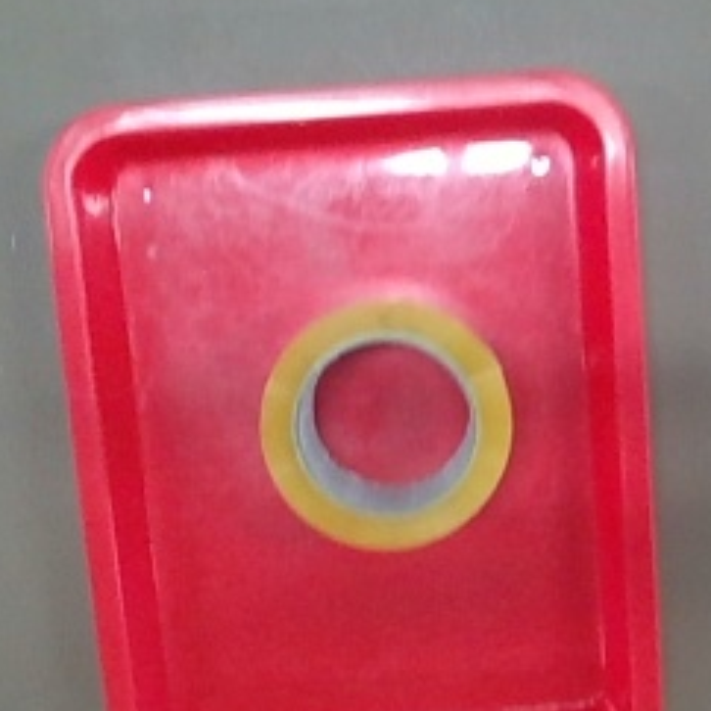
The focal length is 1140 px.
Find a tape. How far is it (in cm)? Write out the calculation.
Location: (368, 512)
Opposite edges: (260, 426), (512, 426)
Span in pixels = 512 - 260 = 252 px
Real span ≈ 11.3 cm
Depth = focal length × real span / span in pixels = 1140 × 11.3 / 252 = 51.1 cm
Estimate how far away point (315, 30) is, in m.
0.53
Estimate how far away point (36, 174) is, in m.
0.54
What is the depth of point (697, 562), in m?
0.57
